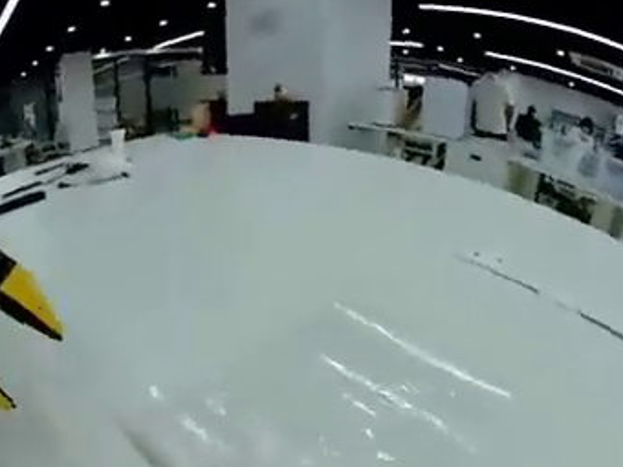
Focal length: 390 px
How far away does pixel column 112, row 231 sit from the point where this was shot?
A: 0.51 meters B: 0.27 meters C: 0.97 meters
A

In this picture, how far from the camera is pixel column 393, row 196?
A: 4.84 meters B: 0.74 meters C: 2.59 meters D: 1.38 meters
B

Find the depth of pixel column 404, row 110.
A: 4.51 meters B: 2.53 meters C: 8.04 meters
B

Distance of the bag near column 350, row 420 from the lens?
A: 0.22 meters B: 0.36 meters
A

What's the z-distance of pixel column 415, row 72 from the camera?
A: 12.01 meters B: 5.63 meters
B

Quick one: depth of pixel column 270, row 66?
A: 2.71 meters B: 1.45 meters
A

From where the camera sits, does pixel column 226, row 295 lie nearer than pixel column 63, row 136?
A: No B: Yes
B

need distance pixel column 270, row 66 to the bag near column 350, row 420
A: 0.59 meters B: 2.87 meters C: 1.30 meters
B

